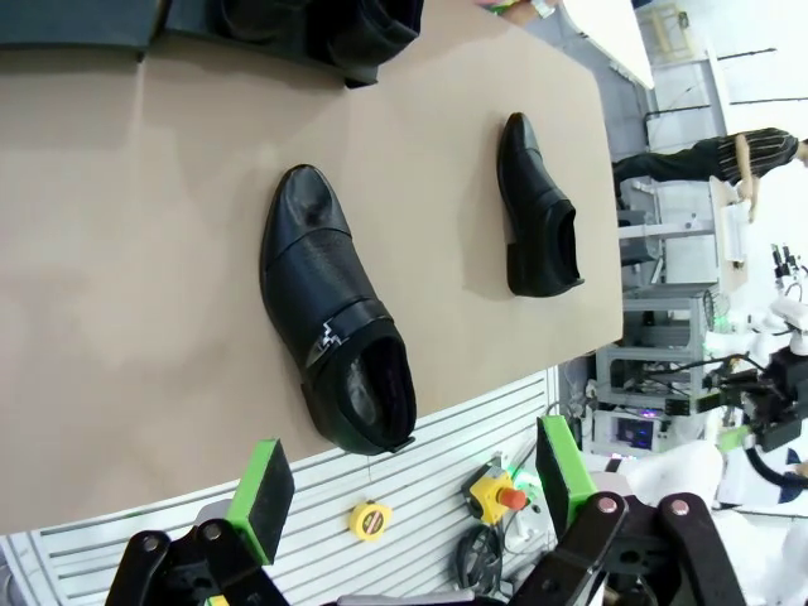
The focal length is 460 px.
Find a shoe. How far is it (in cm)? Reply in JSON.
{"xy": [335, 327], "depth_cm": 37.1}
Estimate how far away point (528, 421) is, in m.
0.925
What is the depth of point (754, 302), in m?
2.641
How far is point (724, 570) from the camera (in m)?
0.067
